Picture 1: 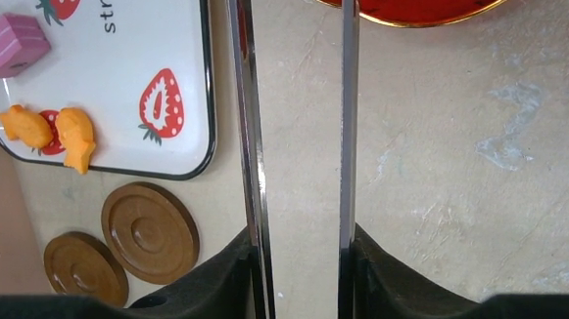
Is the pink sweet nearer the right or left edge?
left
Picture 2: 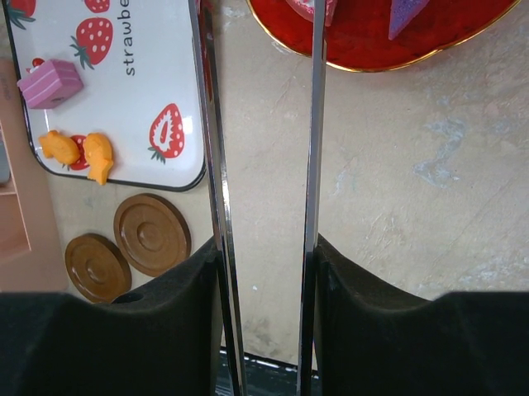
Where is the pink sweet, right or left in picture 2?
left
